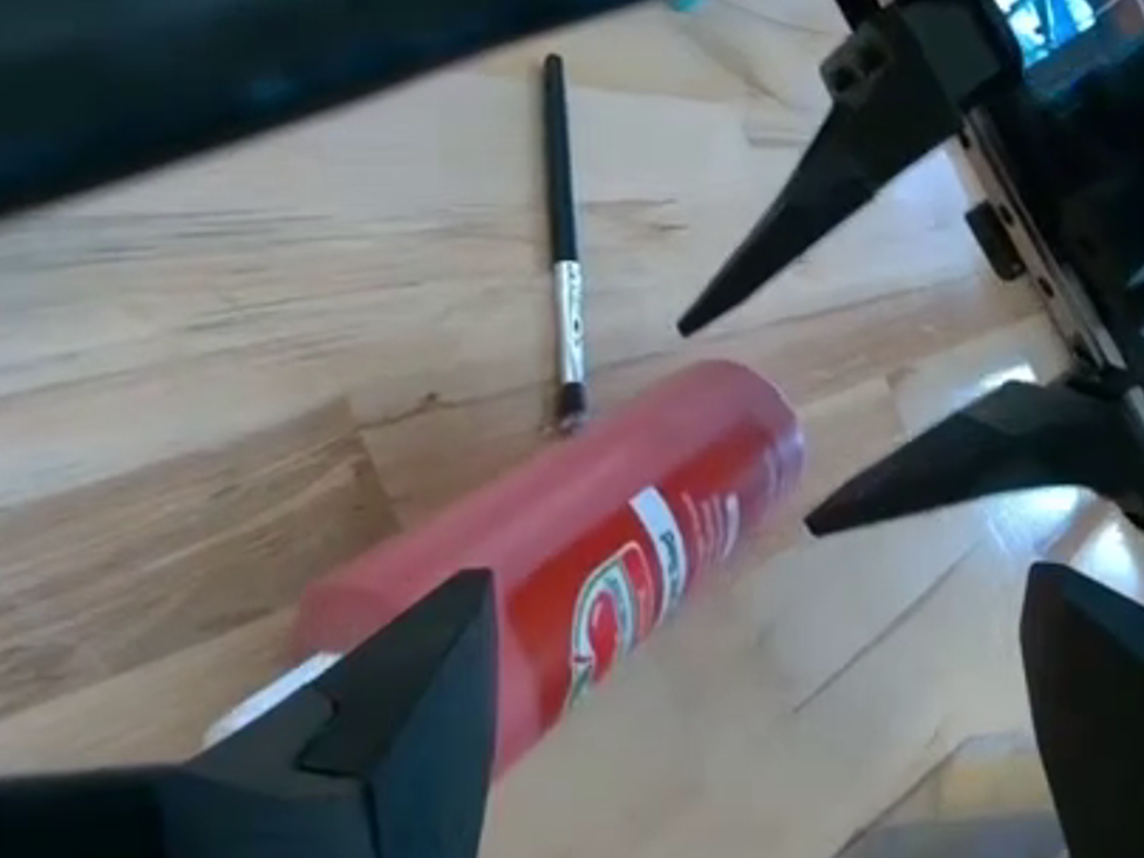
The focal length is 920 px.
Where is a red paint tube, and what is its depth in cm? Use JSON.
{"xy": [601, 528], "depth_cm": 19.2}
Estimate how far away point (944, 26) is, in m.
0.186
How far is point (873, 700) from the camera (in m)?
0.330
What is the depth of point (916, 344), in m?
0.454
